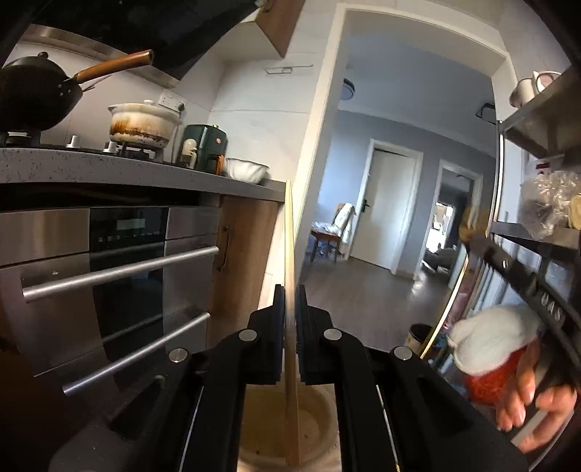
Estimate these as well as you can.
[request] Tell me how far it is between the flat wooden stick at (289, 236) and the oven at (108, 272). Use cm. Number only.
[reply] 33.0
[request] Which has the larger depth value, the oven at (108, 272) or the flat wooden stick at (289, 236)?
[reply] oven
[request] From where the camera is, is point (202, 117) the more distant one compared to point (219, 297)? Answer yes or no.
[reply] Yes
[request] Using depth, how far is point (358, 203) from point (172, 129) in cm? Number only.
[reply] 330.2
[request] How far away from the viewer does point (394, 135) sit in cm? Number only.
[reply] 320.3
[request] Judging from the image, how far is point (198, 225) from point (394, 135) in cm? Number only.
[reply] 375.3
